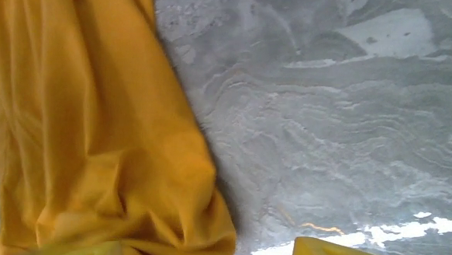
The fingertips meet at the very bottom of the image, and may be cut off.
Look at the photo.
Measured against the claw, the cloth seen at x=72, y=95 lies left.
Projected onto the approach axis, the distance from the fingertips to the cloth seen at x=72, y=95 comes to 0.148 m.
